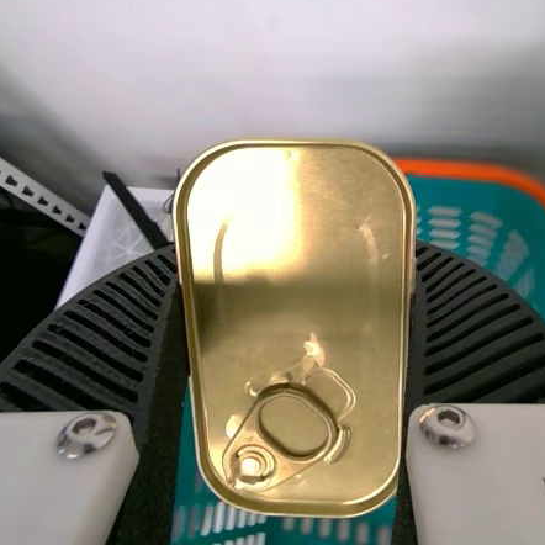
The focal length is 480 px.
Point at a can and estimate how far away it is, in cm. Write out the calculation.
Pixel: (296, 231)
Opposite edges: (294, 142), (294, 514)
Apparent size = 514 − 142 = 372 px
Physical size ≈ 9.0 cm
Depth = focal length × physical size ÷ apparent size = 480 × 9.0 ÷ 372 = 11.6 cm
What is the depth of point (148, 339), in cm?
9.6
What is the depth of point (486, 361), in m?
0.087
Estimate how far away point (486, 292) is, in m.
0.105
